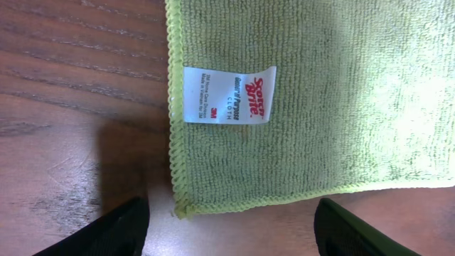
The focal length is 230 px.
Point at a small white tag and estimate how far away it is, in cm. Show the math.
Pixel: (228, 97)
Edges: (183, 95), (272, 95)
Apparent size = 272 − 183 = 89 px
Physical size ≈ 3.5 cm
Distance = focal length × physical size / apparent size = 230 × 3.5 / 89 = 9.0 cm
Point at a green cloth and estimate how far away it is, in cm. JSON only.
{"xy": [357, 134], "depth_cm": 10.8}
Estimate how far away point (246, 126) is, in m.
0.096
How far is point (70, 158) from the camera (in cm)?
8.7
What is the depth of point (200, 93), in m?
0.088
